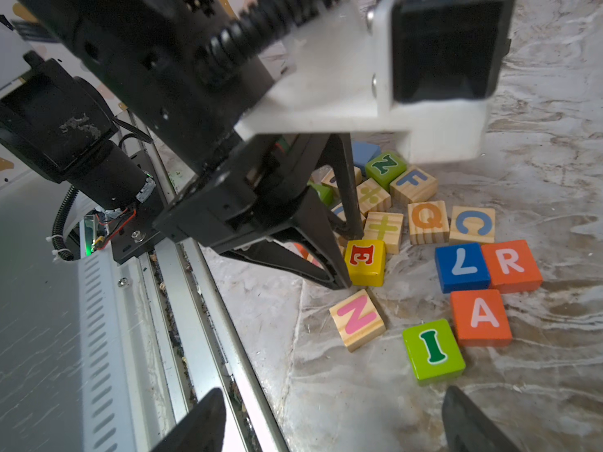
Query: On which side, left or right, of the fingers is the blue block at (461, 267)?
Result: Right
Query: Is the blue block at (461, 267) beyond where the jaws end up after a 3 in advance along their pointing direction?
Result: Yes
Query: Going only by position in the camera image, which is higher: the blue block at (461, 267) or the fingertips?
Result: The blue block at (461, 267)
